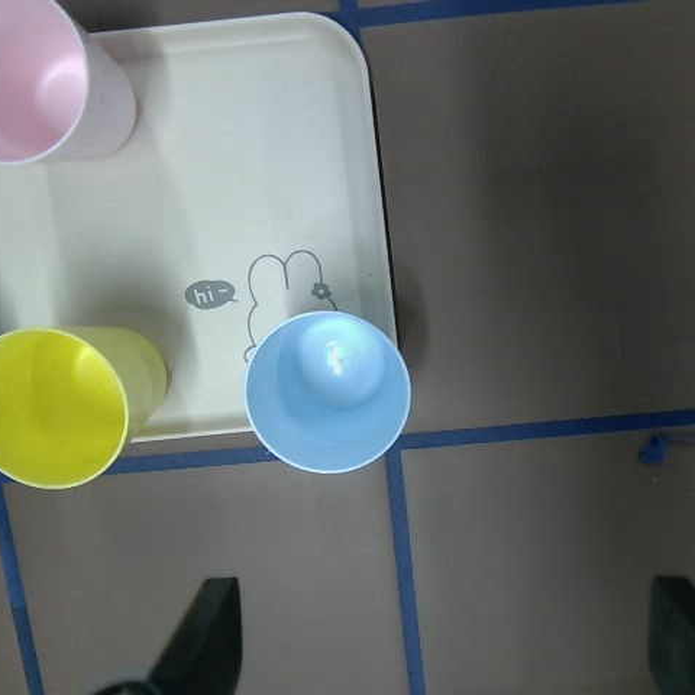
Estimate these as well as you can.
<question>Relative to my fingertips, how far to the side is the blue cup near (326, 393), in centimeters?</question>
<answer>5.3 centimeters left</answer>
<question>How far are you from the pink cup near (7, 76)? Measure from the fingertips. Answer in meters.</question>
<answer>Approximately 0.314 meters</answer>
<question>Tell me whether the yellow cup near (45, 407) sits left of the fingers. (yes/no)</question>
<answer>Yes</answer>
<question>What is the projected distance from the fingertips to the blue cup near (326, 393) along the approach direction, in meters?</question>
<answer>Approximately 0.212 meters</answer>
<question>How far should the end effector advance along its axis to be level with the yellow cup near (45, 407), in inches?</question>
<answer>Approximately 7.5 inches</answer>
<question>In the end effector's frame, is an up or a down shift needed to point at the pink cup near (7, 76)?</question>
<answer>Up</answer>
